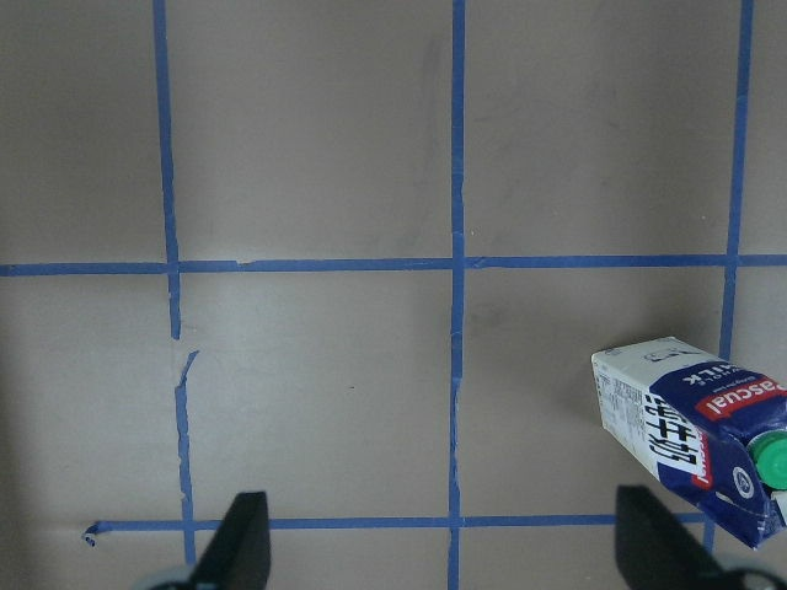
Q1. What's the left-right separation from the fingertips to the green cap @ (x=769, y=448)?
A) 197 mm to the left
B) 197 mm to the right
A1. B) 197 mm to the right

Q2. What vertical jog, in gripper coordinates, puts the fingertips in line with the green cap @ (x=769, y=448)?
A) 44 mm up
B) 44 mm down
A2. B) 44 mm down

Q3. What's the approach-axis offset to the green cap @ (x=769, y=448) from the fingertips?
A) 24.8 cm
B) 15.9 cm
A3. B) 15.9 cm

